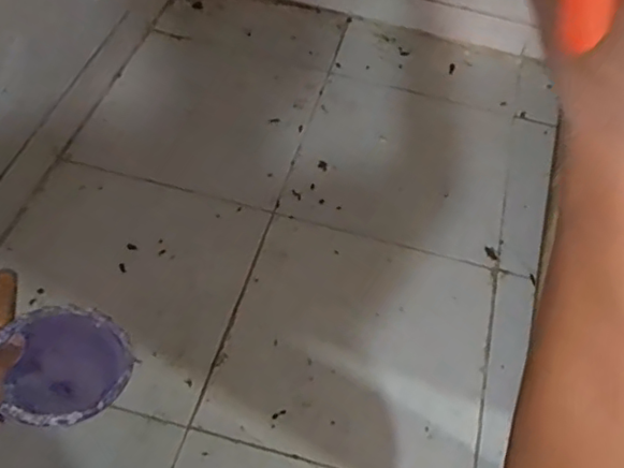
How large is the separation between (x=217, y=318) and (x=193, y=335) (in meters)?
0.045

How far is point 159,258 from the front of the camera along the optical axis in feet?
3.513

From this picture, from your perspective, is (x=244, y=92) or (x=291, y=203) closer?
(x=291, y=203)

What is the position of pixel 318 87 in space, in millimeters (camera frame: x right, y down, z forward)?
(14, -304, 1349)

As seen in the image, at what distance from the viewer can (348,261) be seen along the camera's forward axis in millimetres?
1096

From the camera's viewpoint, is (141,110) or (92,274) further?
(141,110)

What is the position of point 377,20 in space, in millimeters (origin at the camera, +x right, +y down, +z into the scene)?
(152, -493, 1501)

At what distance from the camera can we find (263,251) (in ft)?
3.587

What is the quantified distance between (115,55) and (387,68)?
0.555m

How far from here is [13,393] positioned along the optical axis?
63.2 centimetres

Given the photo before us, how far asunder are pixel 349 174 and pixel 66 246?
504 millimetres

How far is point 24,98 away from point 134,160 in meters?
0.216

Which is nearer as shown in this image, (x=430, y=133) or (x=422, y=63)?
(x=430, y=133)

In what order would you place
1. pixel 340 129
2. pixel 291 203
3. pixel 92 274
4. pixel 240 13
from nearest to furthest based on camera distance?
1. pixel 92 274
2. pixel 291 203
3. pixel 340 129
4. pixel 240 13

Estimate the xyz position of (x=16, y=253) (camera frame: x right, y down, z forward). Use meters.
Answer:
(-0.460, 0.031, 1.036)

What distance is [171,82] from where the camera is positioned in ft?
4.285

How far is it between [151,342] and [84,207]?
0.288 meters

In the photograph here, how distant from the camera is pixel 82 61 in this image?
1152 mm

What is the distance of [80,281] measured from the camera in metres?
1.021

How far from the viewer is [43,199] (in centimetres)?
111.4

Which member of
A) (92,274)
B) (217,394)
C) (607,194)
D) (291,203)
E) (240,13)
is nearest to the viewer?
(607,194)

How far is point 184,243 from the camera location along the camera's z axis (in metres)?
1.095

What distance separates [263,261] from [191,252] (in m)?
0.119
